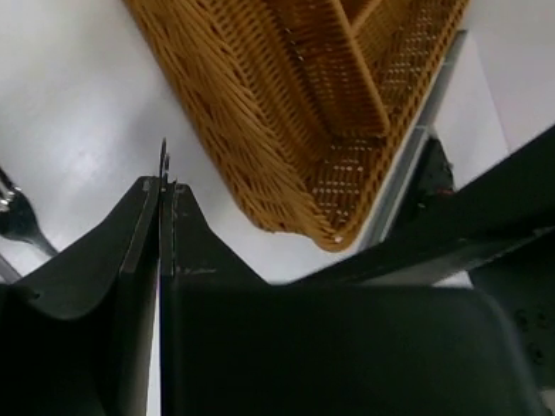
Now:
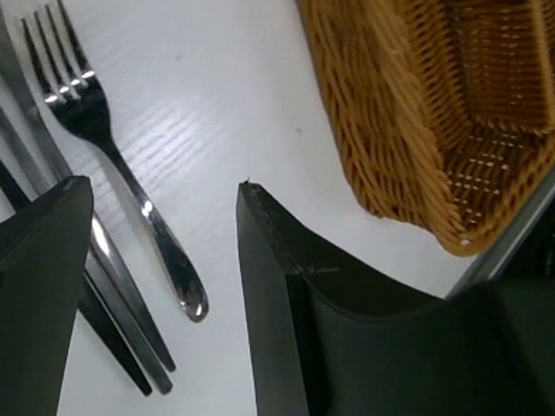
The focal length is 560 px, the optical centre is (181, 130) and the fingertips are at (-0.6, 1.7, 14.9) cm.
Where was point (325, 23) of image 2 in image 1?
[193, 95]
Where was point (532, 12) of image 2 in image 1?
[351, 48]
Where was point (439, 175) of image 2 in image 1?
[304, 196]
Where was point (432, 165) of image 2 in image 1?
[296, 191]
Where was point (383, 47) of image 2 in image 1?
[239, 115]
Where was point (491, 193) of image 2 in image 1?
[353, 194]
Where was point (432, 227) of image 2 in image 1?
[309, 235]
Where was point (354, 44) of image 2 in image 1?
[218, 110]
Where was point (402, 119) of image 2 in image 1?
[266, 162]
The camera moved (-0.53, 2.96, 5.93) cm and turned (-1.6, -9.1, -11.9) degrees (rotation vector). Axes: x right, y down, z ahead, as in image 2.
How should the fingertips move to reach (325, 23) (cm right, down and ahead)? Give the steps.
Match in image 1: (193, 95)
Lens distortion: small
Corrected for the turn = (193, 95) rotated by (1.6, 9.1, 11.9) degrees = (291, 91)
Shift in y = 91 - 23 = 68 px
Pixels from centre = 91 - 130 = -39 px
Depth = (focal length * move down - pixels from centre * move ahead) / shift = (560 * 2.96 - (-39) * 5.93) / 68 = (1657.6 - (-231.27)) / 68 = 1888.87 / 68 = 27.8 cm
Right of the camera = (x - centre x) * depth / focal length = (325 - 181) * 27.8 / 560 = 7.1 cm
Down from the camera = (y - centre y) * depth / focal length = (23 - 130) * 27.8 / 560 = -5.3 cm
From the fingertips = (right, down, depth) - fingertips = (7.1, -5.3, 27.8) - (-0.6, 1.7, 14.9) = (7.7, -7.0, 12.9) cm
Is that point where the fingertips would close? no
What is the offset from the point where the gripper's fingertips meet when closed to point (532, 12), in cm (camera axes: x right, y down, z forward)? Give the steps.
Match in image 1: (351, 48)
Lens distortion: small
Corrected for the turn = (351, 48) rotated by (1.6, 9.1, 11.9) degrees = (471, 75)
Shift in y = 75 - 12 = 63 px
Pixels from centre = 75 - 130 = -55 px
Depth = (focal length * move down - pixels from centre * move ahead) / shift = (560 * 2.96 - (-55) * 5.93) / 63 = (1657.6 - (-326.15)) / 63 = 1983.75 / 63 = 31.5 cm
Right of the camera ≈ 20.0 cm
Down from the camera ≈ -6.8 cm
From the fingertips = (right, down, depth) - fingertips = (20.0, -6.8, 31.5) - (-0.6, 1.7, 14.9) = (20.6, -8.5, 16.6) cm
Is that point where the fingertips would close? no
